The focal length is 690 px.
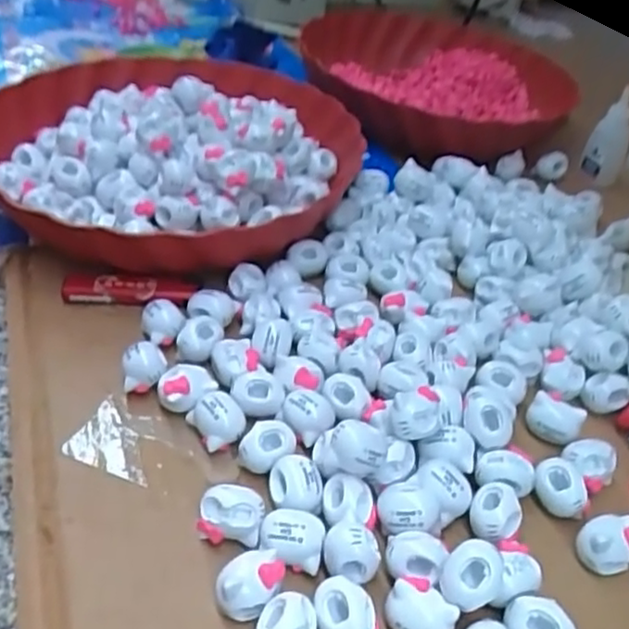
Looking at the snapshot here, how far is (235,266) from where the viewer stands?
390 mm

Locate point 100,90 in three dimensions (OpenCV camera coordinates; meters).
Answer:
(-0.155, -0.162, 0.505)

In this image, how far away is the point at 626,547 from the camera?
282 millimetres

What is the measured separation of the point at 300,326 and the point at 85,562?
15.3 centimetres

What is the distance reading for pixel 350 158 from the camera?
46.2 cm

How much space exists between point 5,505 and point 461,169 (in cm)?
35.4

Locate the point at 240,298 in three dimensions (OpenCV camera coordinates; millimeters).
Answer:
(-41, -9, 384)

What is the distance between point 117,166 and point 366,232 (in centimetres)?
15.6

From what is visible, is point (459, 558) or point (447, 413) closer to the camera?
point (459, 558)

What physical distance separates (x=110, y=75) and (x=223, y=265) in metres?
0.203

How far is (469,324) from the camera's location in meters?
0.378

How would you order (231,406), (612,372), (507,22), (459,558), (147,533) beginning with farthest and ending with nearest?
1. (507,22)
2. (612,372)
3. (231,406)
4. (147,533)
5. (459,558)

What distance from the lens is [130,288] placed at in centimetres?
38.6

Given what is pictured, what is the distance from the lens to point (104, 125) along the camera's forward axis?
43.4 centimetres

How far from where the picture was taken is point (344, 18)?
0.658 meters

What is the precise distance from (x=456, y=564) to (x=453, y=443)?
6.7 cm

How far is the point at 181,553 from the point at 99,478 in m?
0.052

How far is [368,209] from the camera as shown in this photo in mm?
455

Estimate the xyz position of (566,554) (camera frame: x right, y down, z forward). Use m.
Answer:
(0.107, 0.102, 0.293)

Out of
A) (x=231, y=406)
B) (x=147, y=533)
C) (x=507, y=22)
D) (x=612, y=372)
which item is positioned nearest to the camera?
(x=147, y=533)

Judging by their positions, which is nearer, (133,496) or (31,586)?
(31,586)

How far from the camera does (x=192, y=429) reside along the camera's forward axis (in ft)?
1.062

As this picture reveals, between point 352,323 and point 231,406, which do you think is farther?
point 352,323
